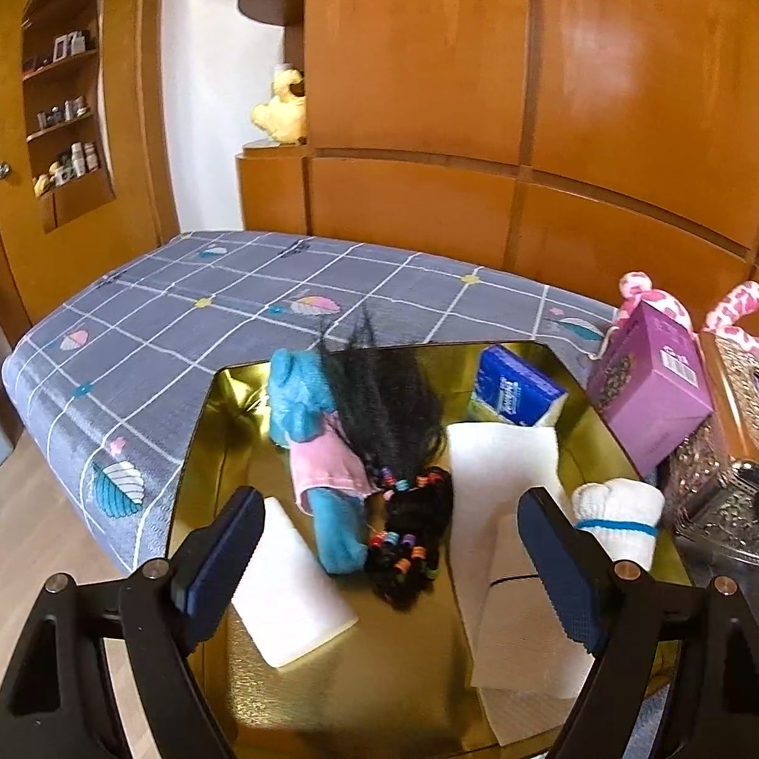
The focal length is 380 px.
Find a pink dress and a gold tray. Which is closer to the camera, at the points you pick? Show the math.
Pink dress: pixel (323, 461), depth ≈ 20.9 cm
Gold tray: pixel (388, 690), depth ≈ 15.6 cm
Depths: 15.6 < 20.9
Closer: gold tray
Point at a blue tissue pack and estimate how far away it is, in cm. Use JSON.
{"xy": [512, 391], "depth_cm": 27.8}
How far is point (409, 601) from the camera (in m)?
0.198
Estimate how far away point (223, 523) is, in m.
0.085
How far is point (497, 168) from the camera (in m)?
0.485
